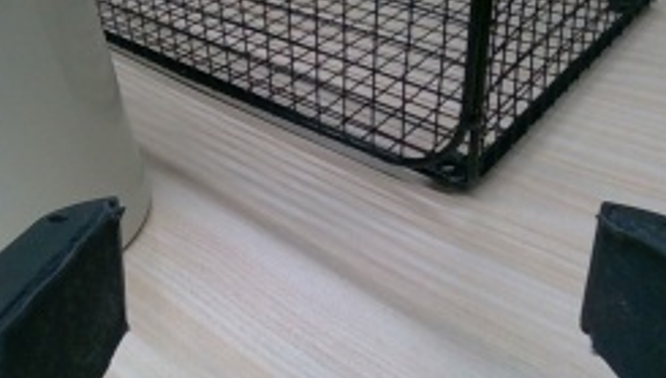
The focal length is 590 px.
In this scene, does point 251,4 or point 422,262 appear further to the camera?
point 251,4

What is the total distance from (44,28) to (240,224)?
9.4 centimetres

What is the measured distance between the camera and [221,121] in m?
0.27

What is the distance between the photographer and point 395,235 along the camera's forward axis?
0.681ft

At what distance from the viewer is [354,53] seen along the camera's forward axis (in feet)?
0.99

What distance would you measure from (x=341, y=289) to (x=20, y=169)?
0.10 metres

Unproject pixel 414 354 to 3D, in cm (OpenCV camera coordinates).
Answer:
(2.3, 4.7, 17.1)

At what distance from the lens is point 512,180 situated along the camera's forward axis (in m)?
0.23

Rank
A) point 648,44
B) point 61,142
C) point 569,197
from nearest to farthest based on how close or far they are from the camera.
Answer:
point 61,142
point 569,197
point 648,44

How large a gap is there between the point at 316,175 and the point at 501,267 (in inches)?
3.11

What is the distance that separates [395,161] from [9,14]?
0.14m

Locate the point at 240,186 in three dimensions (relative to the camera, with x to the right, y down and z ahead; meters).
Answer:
(-0.037, -0.001, 0.232)

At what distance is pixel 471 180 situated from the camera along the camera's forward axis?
22.0cm

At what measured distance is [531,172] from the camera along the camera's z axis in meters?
0.23

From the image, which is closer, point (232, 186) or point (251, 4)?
point (232, 186)

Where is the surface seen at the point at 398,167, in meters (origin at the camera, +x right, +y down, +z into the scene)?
(0.025, -0.009, 0.236)

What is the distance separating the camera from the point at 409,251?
0.20m

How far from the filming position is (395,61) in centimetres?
29.3

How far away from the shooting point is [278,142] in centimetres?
25.2

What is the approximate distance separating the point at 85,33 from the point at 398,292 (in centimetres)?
12.4

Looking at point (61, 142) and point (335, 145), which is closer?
point (61, 142)

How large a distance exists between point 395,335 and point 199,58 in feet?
0.63

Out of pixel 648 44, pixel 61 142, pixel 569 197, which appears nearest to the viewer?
pixel 61 142
